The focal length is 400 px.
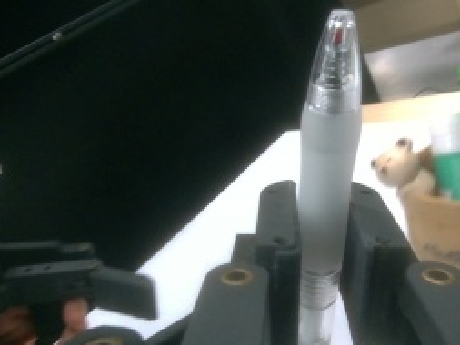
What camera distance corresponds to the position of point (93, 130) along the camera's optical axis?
1.152 meters

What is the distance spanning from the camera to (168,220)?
1263 millimetres

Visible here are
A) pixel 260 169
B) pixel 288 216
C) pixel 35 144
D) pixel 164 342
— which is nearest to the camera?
pixel 164 342

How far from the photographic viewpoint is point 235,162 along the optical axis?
4.509 ft

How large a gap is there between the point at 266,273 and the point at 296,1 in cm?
149.5

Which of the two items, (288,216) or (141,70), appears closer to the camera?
(288,216)

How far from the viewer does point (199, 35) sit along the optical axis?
129.0cm

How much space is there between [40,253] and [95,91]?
38.68 inches

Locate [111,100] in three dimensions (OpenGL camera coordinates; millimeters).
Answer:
(-326, 201, -1171)

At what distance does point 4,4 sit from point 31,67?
6.42 inches

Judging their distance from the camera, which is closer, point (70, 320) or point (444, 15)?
point (70, 320)

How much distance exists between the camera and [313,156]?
0.079 m

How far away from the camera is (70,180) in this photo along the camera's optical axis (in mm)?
1125

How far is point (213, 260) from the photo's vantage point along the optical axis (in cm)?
45.5

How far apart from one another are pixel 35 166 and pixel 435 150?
105.8 centimetres

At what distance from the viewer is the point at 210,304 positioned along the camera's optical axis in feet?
0.206

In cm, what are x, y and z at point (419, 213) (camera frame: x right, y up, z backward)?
(11.7, -2.5, -23.0)
